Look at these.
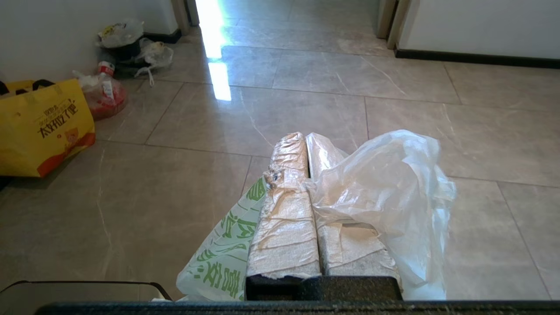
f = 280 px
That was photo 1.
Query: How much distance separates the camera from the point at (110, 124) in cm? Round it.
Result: ~113 centimetres
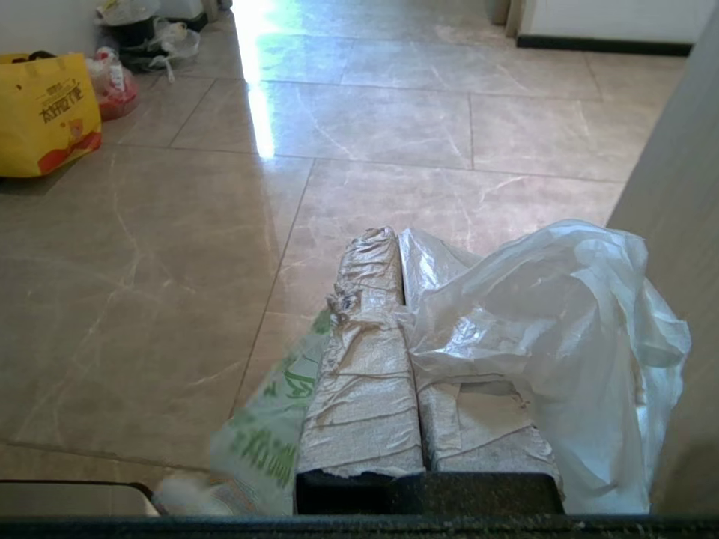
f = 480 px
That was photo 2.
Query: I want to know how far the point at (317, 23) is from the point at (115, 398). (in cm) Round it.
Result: ~166 centimetres
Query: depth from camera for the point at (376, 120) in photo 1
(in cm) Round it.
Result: ~114 centimetres
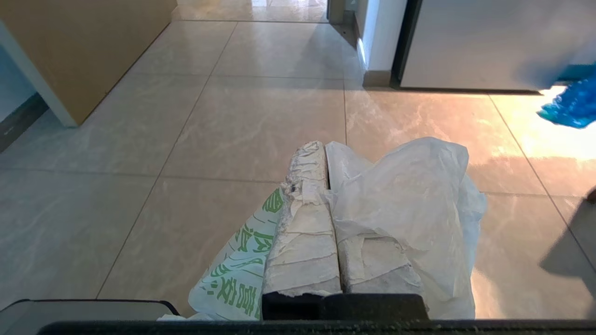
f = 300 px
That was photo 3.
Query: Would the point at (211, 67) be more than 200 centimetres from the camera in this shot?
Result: no
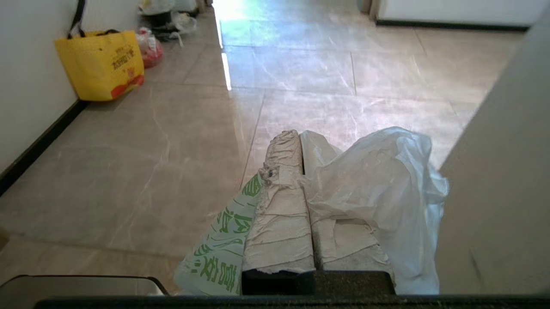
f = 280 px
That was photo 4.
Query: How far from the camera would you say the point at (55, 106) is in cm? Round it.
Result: ~108 centimetres
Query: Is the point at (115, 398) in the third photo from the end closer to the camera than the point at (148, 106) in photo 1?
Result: yes
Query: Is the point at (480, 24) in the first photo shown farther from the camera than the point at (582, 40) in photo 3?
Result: yes
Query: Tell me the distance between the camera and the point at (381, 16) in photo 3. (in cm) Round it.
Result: ~113 centimetres
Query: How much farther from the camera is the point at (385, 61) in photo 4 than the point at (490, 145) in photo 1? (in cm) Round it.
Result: 43 centimetres
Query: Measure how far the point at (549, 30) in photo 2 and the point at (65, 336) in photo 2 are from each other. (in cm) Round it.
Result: ~178 centimetres
